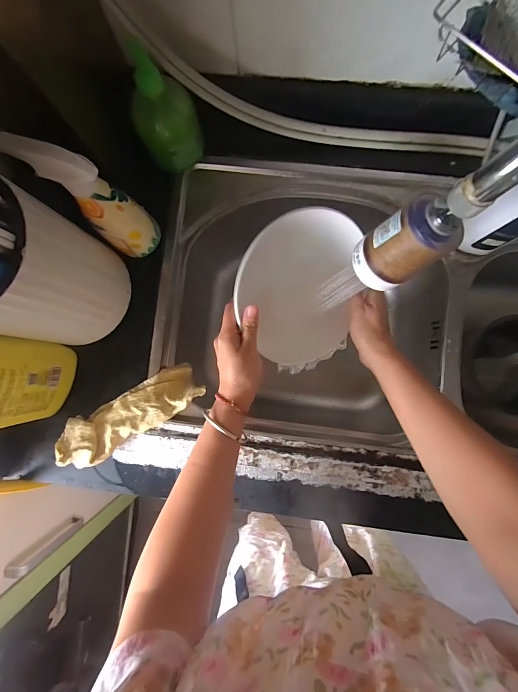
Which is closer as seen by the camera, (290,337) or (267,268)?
(267,268)

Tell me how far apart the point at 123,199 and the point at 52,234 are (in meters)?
0.09

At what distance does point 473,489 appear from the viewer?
0.30 meters

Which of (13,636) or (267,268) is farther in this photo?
(13,636)

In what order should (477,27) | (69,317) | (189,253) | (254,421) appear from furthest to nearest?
(254,421)
(189,253)
(69,317)
(477,27)

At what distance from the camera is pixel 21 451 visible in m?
0.48

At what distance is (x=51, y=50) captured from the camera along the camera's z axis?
1.069 ft

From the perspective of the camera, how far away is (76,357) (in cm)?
47.2

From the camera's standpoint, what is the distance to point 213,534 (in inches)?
13.23

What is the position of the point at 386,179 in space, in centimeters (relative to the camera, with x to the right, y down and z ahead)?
(18.5, -24.1, 47.5)

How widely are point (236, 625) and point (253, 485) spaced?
0.648 ft

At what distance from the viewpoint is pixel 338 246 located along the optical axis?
1.279 ft

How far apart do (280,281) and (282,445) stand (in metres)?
0.23

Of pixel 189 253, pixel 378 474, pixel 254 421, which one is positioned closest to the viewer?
pixel 378 474

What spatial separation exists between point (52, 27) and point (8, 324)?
0.29 meters

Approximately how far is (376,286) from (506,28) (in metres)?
0.25

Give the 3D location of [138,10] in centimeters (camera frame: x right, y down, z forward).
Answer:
(-13.3, -37.1, 36.3)

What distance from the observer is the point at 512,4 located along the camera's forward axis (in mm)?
278

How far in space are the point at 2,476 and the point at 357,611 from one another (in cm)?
48.9

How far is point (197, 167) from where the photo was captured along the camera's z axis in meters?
0.49

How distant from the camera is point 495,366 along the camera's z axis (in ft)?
1.93

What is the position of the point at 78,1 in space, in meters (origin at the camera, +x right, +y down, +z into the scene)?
(-0.190, -0.361, 0.344)

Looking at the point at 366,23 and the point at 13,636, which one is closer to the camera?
the point at 366,23
